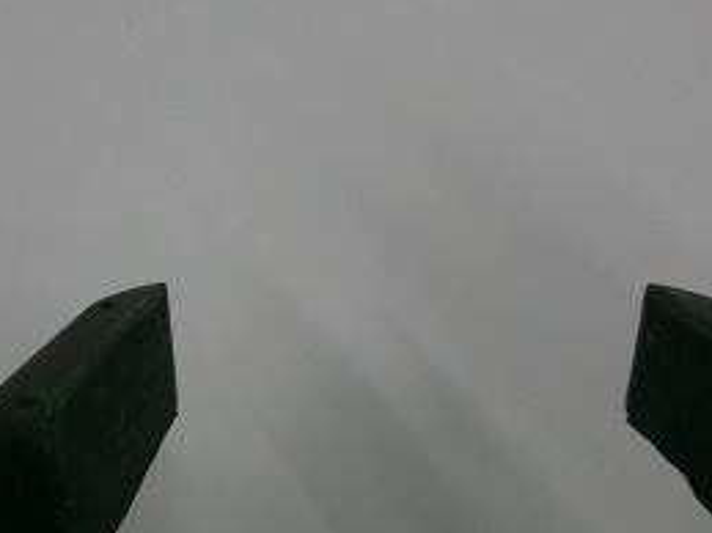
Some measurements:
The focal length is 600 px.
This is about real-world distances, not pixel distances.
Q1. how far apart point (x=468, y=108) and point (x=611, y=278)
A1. 7 cm.

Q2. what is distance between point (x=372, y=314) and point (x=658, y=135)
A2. 12 cm.

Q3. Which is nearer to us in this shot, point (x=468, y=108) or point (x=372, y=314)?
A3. Point (x=372, y=314).

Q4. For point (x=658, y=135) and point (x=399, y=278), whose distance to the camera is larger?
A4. Point (x=658, y=135).

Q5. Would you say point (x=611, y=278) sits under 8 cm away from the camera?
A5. No.

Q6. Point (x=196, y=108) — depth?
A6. 17 cm.

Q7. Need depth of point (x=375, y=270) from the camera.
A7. 15 cm.

